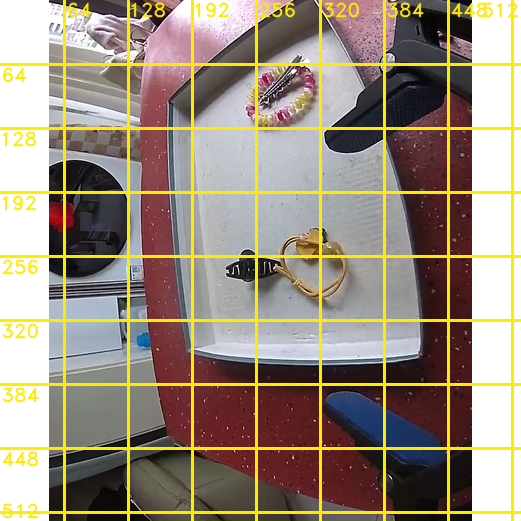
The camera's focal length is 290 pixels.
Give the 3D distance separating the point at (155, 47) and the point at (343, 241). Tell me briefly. About 52.9 cm, straight-line.
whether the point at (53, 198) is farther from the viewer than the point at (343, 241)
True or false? true
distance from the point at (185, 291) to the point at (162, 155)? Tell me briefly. Just about 21.4 cm.
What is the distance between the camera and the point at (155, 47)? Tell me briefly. Depth: 41.8 cm.
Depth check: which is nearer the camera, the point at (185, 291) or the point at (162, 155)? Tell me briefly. Going with the point at (185, 291).
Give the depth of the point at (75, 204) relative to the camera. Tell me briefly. About 98.0 cm from the camera.
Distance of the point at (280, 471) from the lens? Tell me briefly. Roughly 23.0 cm from the viewpoint.
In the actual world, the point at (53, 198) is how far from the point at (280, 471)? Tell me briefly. 117.8 cm
